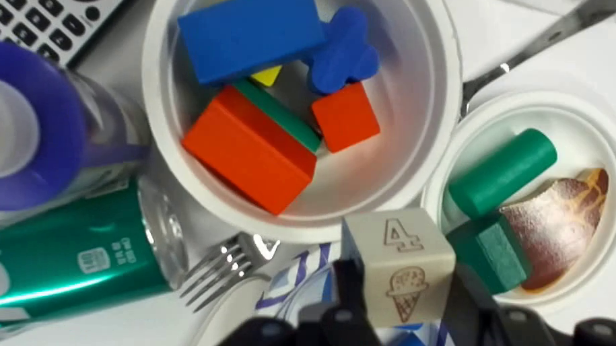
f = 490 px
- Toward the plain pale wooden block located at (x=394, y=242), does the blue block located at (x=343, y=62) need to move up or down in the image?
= down
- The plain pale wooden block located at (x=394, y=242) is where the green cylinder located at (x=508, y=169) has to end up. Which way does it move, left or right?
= left
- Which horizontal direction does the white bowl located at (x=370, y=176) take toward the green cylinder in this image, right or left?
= right
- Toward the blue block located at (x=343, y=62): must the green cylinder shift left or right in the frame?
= left
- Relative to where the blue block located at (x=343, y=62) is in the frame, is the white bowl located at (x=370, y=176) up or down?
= down
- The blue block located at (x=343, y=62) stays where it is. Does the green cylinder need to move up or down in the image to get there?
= up
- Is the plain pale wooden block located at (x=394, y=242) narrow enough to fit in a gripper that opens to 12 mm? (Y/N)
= N
